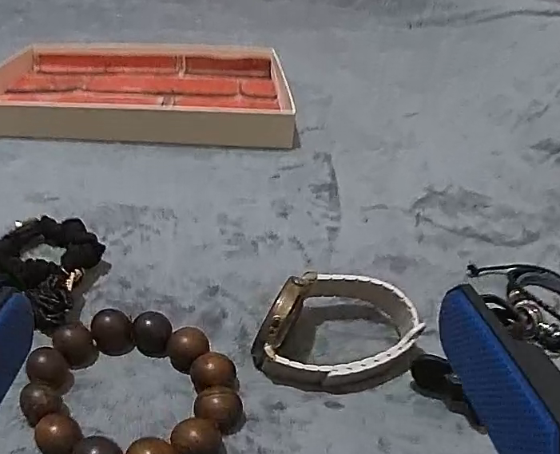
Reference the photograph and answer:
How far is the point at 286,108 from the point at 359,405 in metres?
0.31

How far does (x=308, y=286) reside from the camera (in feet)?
0.77

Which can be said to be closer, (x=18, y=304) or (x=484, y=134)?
(x=18, y=304)

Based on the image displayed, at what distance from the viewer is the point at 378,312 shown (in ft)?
0.87

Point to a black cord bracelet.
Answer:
(552, 309)

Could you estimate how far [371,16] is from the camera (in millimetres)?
1059

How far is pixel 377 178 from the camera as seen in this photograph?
38.2cm

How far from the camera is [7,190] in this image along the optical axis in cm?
32.2

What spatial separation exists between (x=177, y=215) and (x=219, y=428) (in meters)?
0.17

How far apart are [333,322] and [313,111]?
31.2 cm

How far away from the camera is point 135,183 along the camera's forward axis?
35.1 cm

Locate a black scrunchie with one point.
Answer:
[45,257]

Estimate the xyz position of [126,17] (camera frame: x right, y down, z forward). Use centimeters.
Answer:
(-31.7, -43.4, 92.8)

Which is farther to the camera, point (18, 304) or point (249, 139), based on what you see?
point (249, 139)

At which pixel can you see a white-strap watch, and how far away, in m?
(336, 333), 0.251 m

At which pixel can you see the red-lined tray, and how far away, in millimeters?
(121,129), 404 millimeters

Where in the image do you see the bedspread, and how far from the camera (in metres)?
[552, 165], 0.397 metres

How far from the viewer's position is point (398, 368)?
235 millimetres

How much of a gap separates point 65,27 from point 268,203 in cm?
72.9

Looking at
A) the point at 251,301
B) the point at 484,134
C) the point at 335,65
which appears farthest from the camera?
the point at 335,65

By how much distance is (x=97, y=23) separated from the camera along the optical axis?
2.890 feet

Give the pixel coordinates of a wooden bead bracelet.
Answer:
[133, 396]

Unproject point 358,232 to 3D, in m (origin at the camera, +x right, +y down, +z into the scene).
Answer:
(0.051, 0.004, 0.318)
